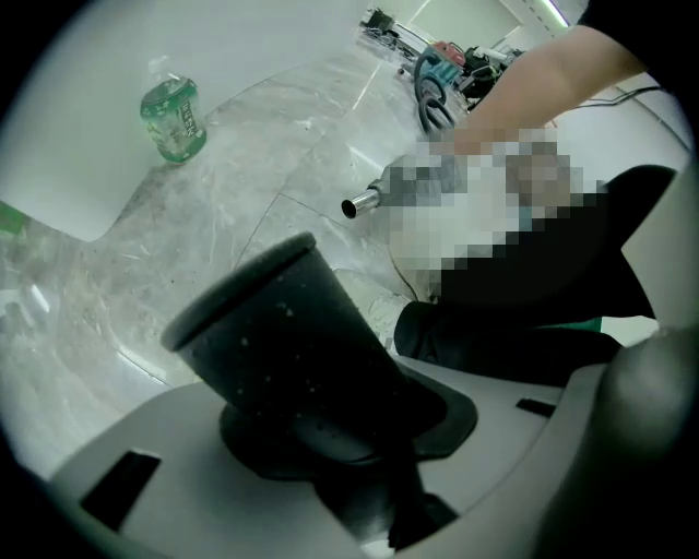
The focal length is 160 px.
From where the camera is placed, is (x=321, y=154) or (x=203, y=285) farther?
(x=321, y=154)

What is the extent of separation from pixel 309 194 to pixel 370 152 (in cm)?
25.3

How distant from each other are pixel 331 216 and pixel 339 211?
0.077 feet

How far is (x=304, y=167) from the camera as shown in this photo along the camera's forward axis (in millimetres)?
317

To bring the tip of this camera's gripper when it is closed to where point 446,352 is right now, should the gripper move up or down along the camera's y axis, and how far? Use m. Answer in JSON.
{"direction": "down", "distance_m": 0.045}

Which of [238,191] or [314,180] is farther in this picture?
[314,180]

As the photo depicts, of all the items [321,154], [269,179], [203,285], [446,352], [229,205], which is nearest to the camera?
[446,352]

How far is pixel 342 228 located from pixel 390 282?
0.157 m

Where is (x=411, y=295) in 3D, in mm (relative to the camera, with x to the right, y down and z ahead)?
(150, 44, 385)

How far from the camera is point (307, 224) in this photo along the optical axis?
304mm

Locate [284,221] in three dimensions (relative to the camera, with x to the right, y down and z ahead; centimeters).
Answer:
(-11.9, -10.3, 28.7)

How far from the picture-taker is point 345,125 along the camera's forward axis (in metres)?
0.388

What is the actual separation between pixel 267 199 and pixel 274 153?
0.123 m

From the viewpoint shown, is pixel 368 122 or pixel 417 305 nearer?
pixel 417 305

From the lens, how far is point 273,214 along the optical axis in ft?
0.917

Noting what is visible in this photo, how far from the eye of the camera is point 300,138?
323mm

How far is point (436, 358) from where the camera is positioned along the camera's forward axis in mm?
200

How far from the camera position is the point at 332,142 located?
358 millimetres

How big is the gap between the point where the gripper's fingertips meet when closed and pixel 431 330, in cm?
15.4

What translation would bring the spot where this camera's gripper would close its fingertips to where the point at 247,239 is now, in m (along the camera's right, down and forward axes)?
(-0.182, -0.118, 0.146)

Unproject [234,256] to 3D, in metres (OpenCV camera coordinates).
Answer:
(-0.191, -0.035, 0.244)

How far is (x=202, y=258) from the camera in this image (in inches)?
8.70

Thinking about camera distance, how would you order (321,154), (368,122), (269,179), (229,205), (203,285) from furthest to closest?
(368,122), (321,154), (269,179), (229,205), (203,285)

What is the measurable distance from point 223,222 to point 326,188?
8.42 inches

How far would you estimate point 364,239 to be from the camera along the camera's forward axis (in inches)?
13.83

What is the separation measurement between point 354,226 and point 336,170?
147 mm

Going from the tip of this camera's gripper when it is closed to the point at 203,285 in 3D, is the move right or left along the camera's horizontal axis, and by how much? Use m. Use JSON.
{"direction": "left", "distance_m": 0.241}
